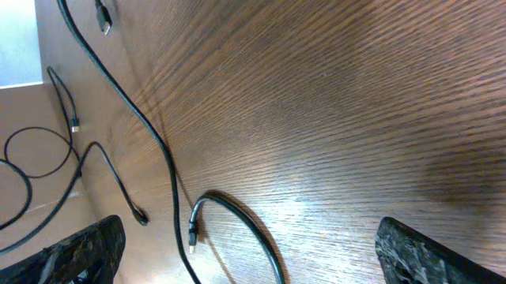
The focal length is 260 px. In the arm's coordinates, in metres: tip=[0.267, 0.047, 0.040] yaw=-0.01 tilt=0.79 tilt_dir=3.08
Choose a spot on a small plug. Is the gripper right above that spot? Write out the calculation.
Small plug: pixel (103, 13)
Going straight down, the gripper lands at: (327, 181)
Offset right in the image ≈ -0.267 m
Offset up in the image ≈ 0.090 m
Image right, in the arm's axes = (cos(yaw), sin(yaw)) = (cos(-0.01), sin(-0.01)) = (1.000, -0.010)
Image up, in the arm's axes = (-sin(yaw), cos(yaw)) = (0.010, 1.000)
Move = offset right * image right + offset up * image up = -0.267 * (1.000, -0.010) + 0.090 * (0.010, 1.000) = (-0.266, 0.093) m
New position = tip + move = (0.267, 0.047) + (-0.266, 0.093) = (0.001, 0.140) m
Distance to move = sqrt((-0.266)^2 + 0.093^2) = 0.282 m
Lined up (within 0.02 m)? 0.282 >= 0.02, so no
